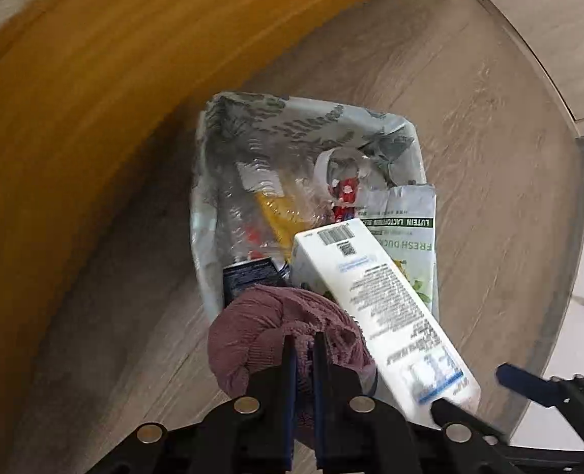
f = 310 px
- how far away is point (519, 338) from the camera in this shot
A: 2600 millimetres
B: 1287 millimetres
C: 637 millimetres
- C
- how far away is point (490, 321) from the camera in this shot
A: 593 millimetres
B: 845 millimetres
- A
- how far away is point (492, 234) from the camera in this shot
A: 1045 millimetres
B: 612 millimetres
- B
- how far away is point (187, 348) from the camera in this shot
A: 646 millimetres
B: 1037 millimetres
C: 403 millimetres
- C
